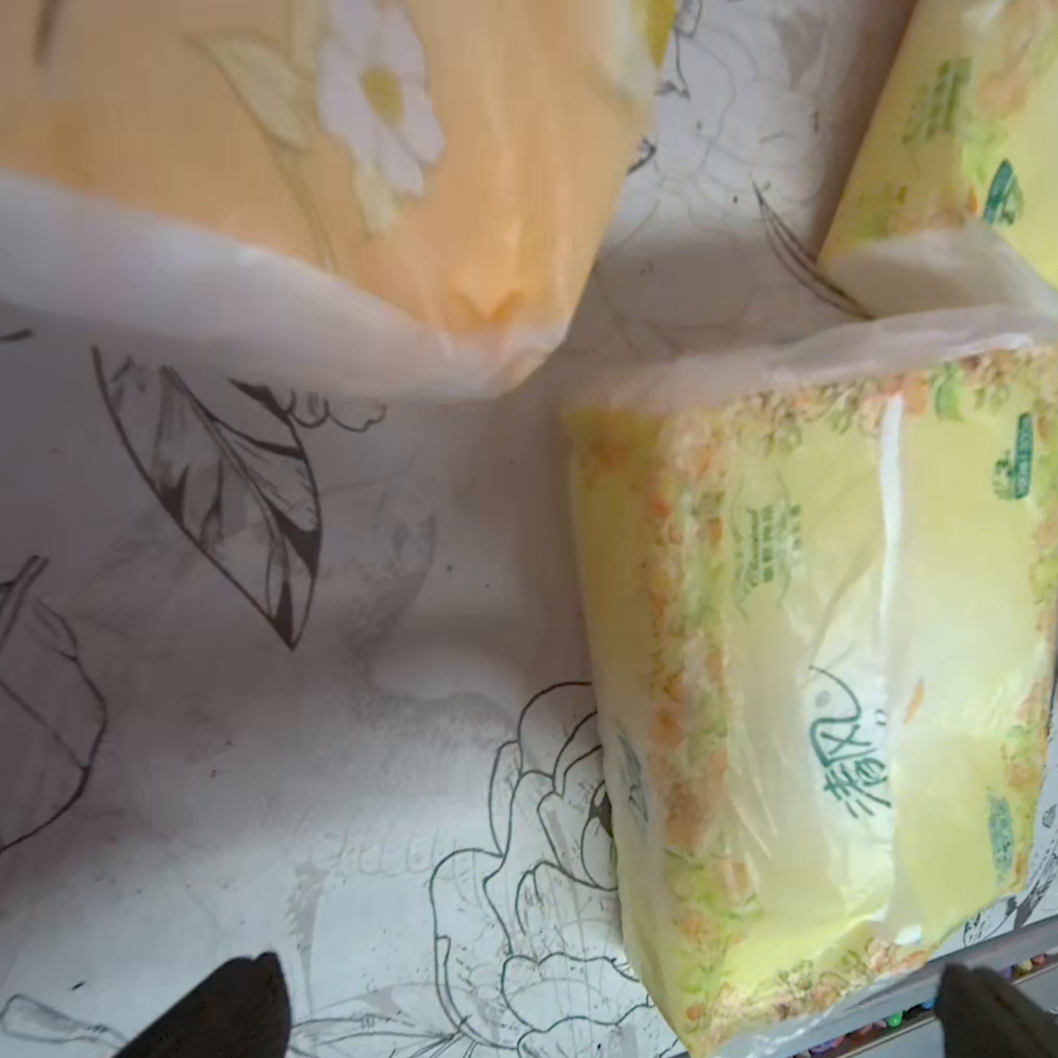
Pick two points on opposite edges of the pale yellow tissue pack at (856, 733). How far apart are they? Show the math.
Actual size ≈ 12.2 cm
Edge pixels: (808, 338), (887, 978)
Size in the image = sqrt((887 - 808)^2 + (978 - 338)^2) = 645 px
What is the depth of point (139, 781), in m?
0.112
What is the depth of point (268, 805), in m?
0.123
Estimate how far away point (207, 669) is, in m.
0.113
